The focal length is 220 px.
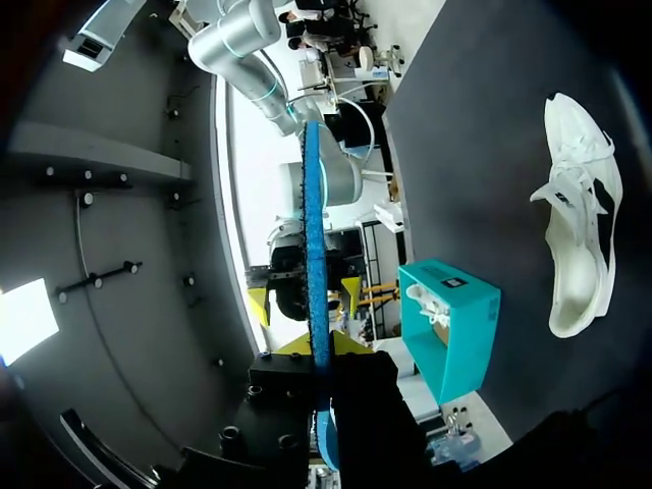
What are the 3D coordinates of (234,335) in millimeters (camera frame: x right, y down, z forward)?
(-1466, 1418, 3135)

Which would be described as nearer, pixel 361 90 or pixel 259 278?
pixel 259 278

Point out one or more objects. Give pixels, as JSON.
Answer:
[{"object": "insole", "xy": [313, 223]}]

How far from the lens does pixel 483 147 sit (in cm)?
31.6

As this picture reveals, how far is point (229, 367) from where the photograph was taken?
3.19 m

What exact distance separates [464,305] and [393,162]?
76.5 cm

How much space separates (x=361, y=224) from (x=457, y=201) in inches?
90.70

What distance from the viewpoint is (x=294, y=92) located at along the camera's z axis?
280.8 centimetres

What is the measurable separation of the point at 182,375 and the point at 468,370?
3.12 m

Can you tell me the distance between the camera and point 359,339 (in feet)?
10.54

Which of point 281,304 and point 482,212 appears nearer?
point 281,304

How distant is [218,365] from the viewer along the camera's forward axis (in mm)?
2977

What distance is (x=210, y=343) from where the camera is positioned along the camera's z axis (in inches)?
115.90

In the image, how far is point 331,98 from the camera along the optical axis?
245.7 cm

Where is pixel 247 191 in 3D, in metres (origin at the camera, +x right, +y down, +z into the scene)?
(-1.199, -0.915, 3.131)

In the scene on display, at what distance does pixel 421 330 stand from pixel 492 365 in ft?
1.28

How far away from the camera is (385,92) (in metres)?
2.32

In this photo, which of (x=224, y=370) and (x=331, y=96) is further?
(x=224, y=370)
